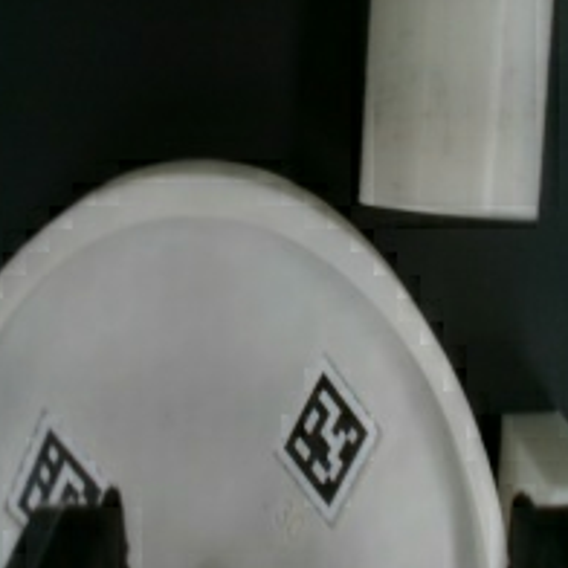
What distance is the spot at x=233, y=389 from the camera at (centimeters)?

Roughly 14.5 centimeters.

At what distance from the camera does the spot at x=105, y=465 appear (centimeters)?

Roughly 14.7 centimeters.

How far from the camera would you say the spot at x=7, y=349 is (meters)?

Roughly 0.141 meters.

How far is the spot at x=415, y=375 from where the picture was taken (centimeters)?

Roughly 14.5 centimeters.

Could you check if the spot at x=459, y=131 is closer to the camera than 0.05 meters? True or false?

False.

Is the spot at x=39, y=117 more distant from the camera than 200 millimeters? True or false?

False.

